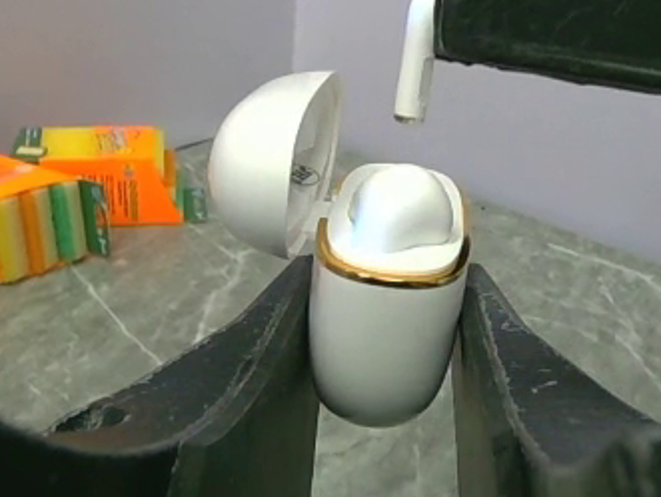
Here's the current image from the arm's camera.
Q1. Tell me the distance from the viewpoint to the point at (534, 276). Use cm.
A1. about 69cm

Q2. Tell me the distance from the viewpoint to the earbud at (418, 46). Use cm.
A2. about 14cm

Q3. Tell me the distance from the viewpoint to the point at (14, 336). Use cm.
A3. about 59cm

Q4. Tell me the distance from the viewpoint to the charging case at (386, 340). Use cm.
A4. about 11cm

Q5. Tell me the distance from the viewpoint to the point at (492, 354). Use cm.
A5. about 10cm

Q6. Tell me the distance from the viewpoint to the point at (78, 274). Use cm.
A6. about 66cm

